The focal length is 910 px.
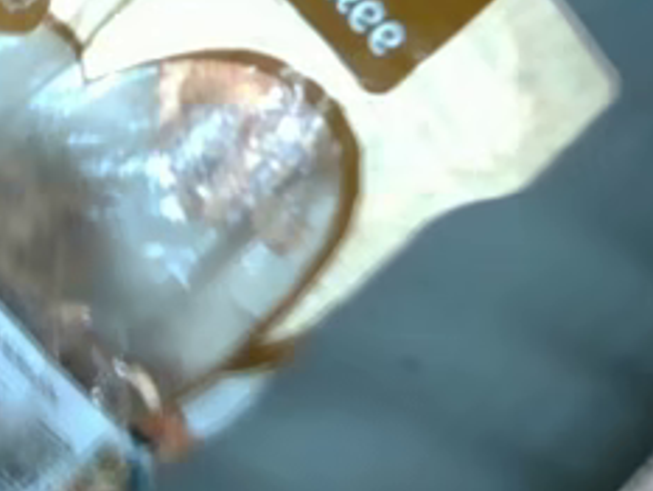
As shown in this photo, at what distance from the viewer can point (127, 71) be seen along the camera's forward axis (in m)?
0.223

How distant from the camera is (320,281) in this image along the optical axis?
0.245m

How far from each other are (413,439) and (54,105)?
0.131 m

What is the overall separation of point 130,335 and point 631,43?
16.2 centimetres

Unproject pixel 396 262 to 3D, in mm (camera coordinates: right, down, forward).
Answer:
(18, 4, 250)

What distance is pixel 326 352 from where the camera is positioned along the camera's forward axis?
0.834 feet

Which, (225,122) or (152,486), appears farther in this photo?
(152,486)

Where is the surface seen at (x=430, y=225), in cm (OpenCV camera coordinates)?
(2.7, -0.6, 25.1)

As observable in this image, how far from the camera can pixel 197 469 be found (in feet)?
0.841

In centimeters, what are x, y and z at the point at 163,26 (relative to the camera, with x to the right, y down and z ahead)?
(-4.1, -5.5, 22.2)

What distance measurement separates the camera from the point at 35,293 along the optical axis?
22.6cm

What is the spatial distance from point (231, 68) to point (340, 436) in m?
0.105

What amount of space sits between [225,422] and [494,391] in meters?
0.074

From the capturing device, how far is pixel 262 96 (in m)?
0.226

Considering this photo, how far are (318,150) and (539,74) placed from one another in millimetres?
71

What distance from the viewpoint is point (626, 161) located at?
0.260 m

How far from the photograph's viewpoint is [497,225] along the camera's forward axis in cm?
25.6

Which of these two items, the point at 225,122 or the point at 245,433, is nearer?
the point at 225,122

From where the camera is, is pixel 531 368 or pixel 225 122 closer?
pixel 225 122

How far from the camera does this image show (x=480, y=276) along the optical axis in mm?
255

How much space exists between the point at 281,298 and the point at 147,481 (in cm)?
6.3
